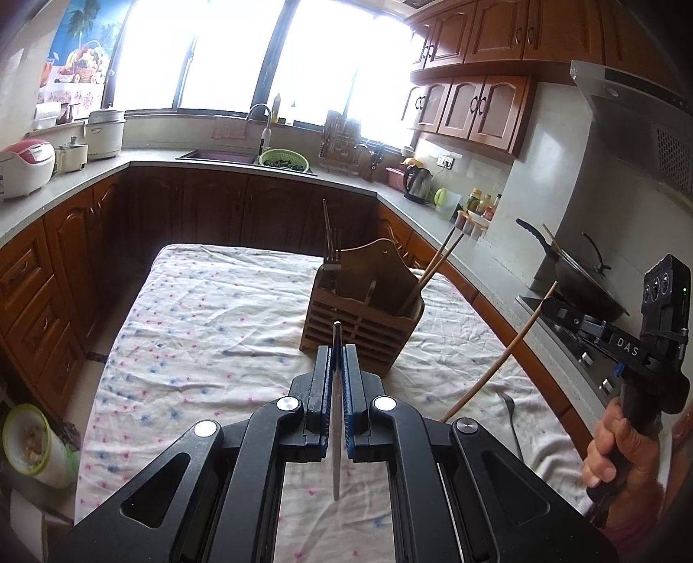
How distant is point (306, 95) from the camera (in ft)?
5.41

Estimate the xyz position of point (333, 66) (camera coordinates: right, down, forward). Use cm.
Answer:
(0.1, -166.9, 155.4)

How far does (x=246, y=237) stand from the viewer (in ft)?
4.75

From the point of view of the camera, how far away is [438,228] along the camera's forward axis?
1.11 meters

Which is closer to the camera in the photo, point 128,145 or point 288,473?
point 288,473

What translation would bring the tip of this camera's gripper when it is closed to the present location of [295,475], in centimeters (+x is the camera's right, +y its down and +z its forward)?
(-4.1, 17.0, 10.1)

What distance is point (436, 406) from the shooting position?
1.186ft

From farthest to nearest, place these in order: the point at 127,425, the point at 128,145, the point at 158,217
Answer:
1. the point at 128,145
2. the point at 158,217
3. the point at 127,425

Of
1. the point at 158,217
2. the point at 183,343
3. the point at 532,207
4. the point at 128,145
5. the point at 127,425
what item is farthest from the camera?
the point at 128,145

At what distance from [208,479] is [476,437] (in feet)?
0.24

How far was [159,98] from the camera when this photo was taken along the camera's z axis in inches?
52.99

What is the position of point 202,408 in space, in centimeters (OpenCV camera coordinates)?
(-15.6, 14.8, 26.6)

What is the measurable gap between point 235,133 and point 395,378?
180.3cm

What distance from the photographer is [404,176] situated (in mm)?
1502

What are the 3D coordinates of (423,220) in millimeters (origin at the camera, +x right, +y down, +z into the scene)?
(412, -292, 1157)

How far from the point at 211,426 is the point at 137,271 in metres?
1.77

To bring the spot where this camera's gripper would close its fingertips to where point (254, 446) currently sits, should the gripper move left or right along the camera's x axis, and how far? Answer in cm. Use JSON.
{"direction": "left", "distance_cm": 2.1}

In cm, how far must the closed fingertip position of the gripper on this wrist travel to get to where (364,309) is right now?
21.4

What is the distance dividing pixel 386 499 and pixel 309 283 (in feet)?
1.40

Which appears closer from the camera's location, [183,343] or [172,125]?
[183,343]

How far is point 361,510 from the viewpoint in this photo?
20.9cm

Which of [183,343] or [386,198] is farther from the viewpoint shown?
[386,198]

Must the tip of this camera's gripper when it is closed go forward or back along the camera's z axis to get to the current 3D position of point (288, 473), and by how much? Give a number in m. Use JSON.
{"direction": "forward", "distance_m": 0.101}

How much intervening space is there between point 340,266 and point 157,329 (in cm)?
29.5

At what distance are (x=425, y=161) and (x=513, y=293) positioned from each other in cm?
155.1

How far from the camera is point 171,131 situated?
1404 mm

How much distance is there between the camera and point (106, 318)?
1.01 metres
